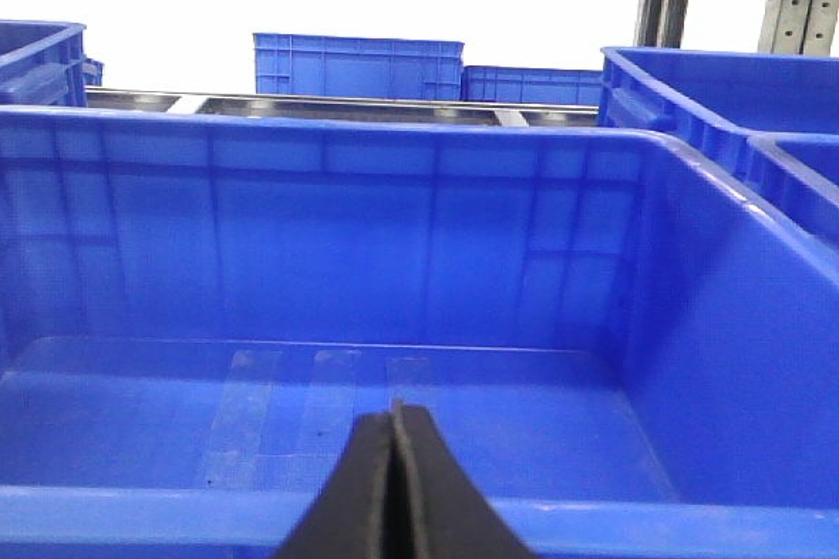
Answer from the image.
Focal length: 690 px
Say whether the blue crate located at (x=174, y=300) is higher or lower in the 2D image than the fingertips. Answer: higher
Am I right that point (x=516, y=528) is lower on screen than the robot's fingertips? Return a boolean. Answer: true
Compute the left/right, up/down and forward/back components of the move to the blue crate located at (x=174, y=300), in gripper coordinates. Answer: 13.1 cm left, 10.0 cm down and 30.8 cm forward
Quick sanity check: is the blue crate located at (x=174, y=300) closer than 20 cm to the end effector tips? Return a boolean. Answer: false
